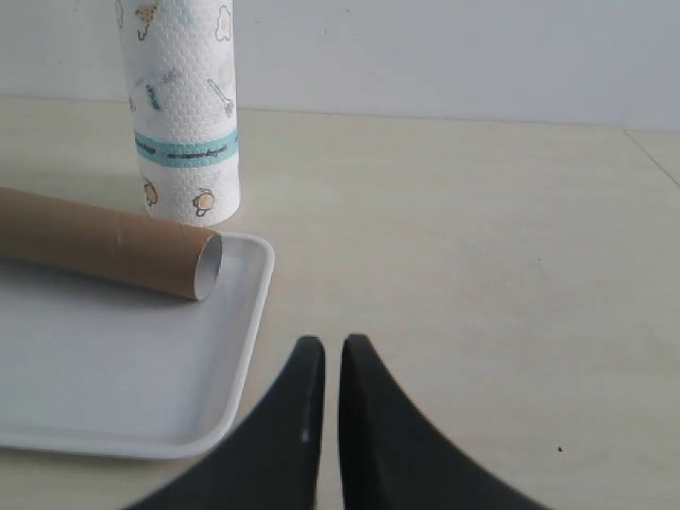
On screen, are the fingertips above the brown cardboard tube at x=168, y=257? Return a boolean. False.
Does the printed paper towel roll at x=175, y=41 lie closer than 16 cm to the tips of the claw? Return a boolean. False
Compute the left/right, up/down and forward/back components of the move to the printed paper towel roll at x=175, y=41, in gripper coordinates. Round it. Left 11 cm, then up 7 cm, then forward 29 cm.
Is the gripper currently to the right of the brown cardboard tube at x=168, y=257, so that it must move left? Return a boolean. True
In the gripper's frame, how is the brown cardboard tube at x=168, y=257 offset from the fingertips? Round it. Left 11 cm, then down 7 cm, then forward 22 cm.
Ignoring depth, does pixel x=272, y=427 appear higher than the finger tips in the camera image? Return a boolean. False.
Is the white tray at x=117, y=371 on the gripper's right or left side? Left.
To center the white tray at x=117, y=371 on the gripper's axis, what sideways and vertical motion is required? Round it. Left 13 cm, then down 12 cm.
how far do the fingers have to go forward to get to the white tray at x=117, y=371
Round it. 17 cm.
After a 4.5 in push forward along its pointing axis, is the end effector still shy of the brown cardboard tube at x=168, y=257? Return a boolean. True
